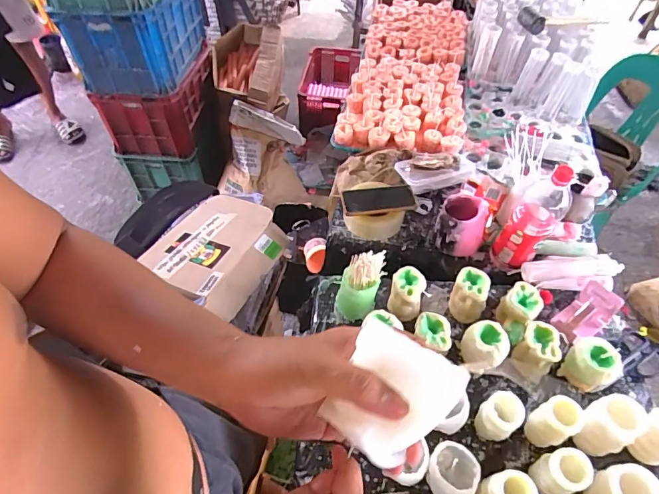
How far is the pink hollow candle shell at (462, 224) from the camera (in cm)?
89.5
